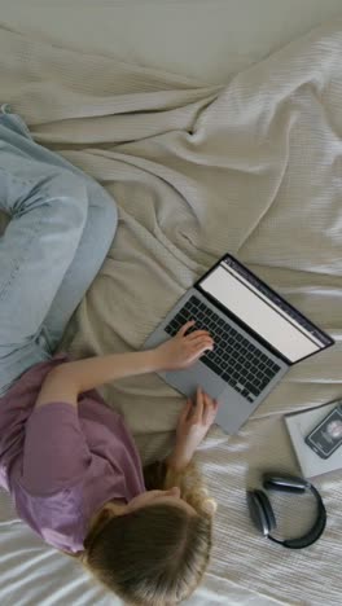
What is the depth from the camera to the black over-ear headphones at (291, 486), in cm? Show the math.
Edge pixels: (248, 509), (326, 510)
True size across the line of sight: about 13.0 cm
Size in pixels = sqrt((326 - 248)^2 + (510 - 509)^2) = 78 px
Focal length: about 590 px
Depth = focal length * true size / size in pixels = 590 * 13.0 / 78 = 98.3 cm
